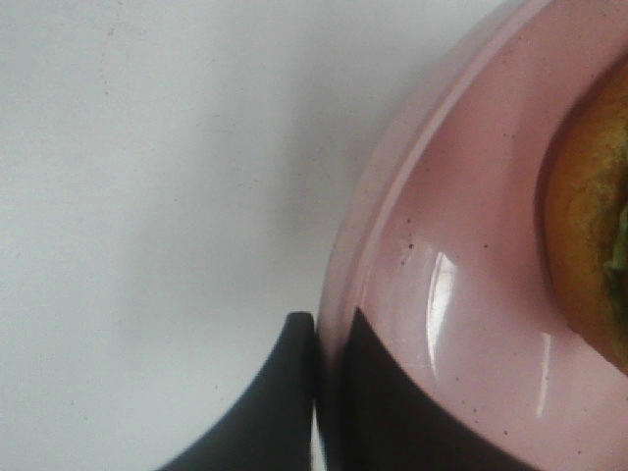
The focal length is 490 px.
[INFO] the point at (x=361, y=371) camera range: 0.087 meters
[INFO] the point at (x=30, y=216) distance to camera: 0.180 meters
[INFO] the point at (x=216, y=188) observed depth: 0.201 meters
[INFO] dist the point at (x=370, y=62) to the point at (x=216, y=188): 0.087 meters
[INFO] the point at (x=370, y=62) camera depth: 0.216 meters
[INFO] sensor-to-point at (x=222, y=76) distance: 0.196 meters
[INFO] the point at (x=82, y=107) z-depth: 0.181 meters
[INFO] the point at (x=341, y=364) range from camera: 0.090 meters
